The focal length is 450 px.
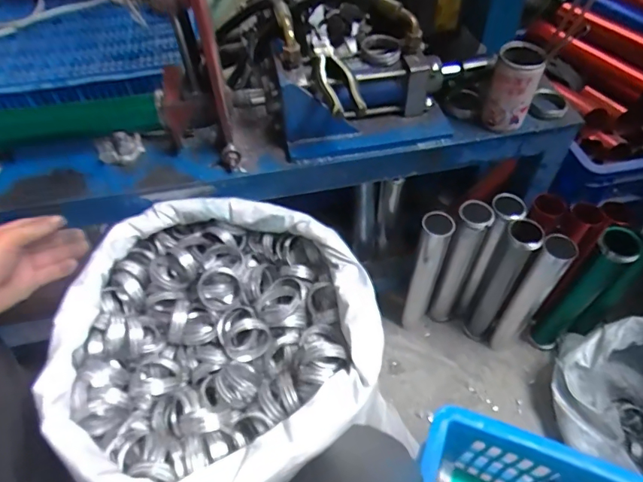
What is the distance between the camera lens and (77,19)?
47.70 inches

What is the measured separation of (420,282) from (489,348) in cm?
22.8

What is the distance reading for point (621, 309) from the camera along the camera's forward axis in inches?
40.49

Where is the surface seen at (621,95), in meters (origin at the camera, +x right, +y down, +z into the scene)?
(0.600, -0.290, 0.880)

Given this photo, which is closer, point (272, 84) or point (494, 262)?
point (272, 84)

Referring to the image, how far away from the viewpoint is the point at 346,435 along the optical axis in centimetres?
49.1

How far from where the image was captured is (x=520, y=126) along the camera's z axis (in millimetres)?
662

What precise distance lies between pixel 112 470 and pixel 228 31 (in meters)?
0.699

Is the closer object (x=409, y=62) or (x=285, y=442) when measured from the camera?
(x=285, y=442)

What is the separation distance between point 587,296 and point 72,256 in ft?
2.767

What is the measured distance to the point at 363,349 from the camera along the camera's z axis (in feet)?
1.639

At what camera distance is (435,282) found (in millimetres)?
938

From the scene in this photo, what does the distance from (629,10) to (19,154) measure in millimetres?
1157

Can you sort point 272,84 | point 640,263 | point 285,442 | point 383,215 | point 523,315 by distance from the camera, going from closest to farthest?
point 285,442 → point 272,84 → point 640,263 → point 523,315 → point 383,215

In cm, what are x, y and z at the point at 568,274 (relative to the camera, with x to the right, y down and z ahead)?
(47.8, 6.5, 85.6)

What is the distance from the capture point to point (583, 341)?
88.4cm

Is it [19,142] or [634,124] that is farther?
[634,124]

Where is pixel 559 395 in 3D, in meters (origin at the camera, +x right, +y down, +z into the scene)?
(0.464, 0.301, 0.868)

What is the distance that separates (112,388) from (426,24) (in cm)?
69.5

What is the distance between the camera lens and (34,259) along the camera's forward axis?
0.515m

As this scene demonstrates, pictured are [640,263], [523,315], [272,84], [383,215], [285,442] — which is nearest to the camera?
[285,442]

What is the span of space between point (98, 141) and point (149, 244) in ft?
0.534

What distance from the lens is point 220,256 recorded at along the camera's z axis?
2.112 ft
